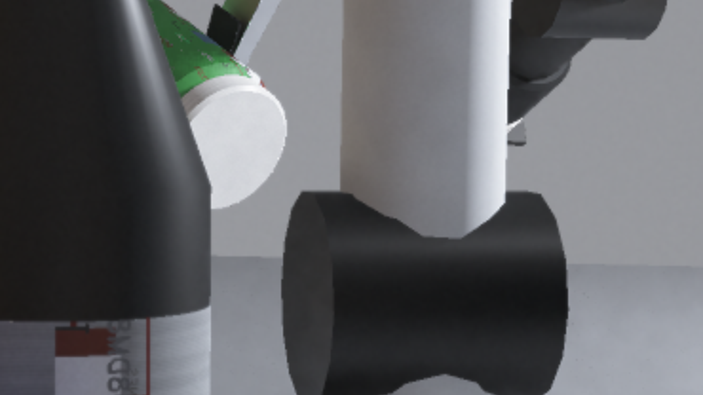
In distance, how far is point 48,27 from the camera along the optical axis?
35.5cm

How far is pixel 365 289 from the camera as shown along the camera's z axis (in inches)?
19.28

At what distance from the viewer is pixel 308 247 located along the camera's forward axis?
1.679ft

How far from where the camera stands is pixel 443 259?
49.7cm

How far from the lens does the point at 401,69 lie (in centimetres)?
49.8
